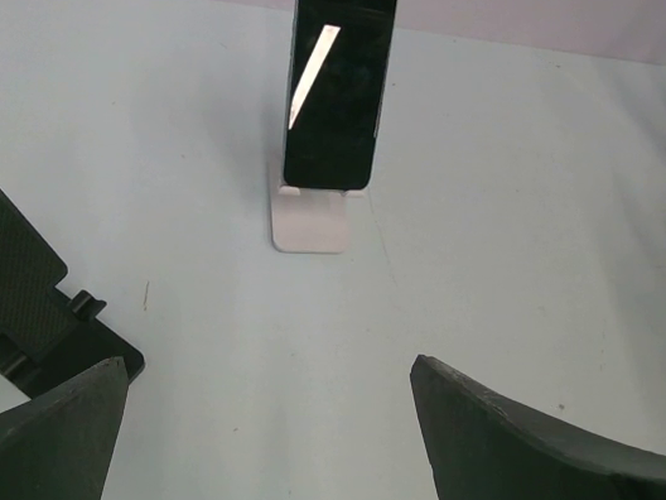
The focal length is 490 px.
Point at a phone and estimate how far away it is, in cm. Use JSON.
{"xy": [343, 28], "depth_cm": 34.1}
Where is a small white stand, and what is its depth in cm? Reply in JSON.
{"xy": [308, 217], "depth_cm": 43.5}
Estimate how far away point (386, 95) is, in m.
0.526
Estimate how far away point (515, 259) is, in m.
0.449
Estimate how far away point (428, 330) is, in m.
0.405
